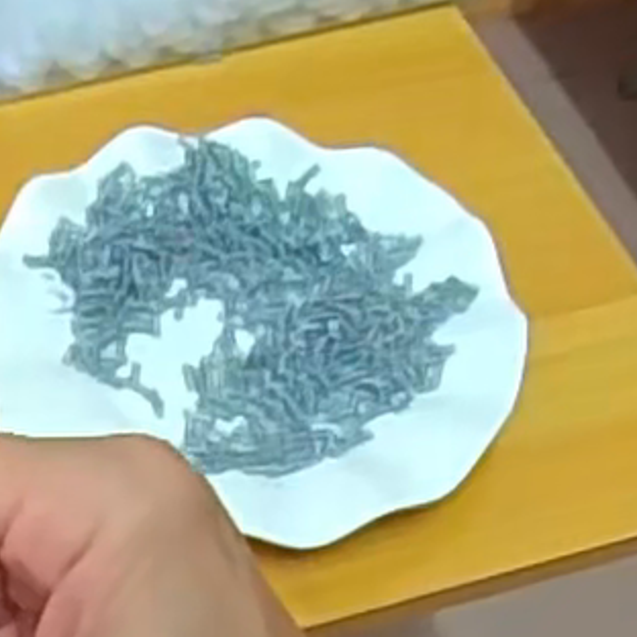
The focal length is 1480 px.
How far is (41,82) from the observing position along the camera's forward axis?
58.6 centimetres

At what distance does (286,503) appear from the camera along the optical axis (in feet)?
1.506

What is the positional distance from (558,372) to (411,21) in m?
0.197

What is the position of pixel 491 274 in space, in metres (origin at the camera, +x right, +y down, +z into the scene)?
(0.059, -0.015, 0.525)

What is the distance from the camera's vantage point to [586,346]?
20.85 inches

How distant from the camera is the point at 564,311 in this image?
539 mm

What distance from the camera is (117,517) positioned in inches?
9.13

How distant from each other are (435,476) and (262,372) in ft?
0.237

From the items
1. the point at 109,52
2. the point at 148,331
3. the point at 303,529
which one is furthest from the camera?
the point at 109,52

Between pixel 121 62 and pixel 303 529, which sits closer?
pixel 303 529

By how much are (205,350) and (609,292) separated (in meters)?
0.150

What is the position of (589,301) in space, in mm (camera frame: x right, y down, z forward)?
(96, -6, 543)

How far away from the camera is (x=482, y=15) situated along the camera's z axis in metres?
1.395

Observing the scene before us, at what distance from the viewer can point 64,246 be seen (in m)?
0.513

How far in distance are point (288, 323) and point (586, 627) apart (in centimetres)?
63.8

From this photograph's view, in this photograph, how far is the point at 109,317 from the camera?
50.8cm

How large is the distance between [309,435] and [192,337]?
0.188 ft

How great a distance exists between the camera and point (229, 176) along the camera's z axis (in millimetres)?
546

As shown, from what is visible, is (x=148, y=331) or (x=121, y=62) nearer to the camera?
(x=148, y=331)

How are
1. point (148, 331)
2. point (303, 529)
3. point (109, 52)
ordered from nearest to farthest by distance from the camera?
point (303, 529)
point (148, 331)
point (109, 52)

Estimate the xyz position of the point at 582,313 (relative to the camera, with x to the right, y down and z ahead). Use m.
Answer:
(0.093, -0.001, 0.539)

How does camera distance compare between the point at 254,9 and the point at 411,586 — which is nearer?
the point at 411,586
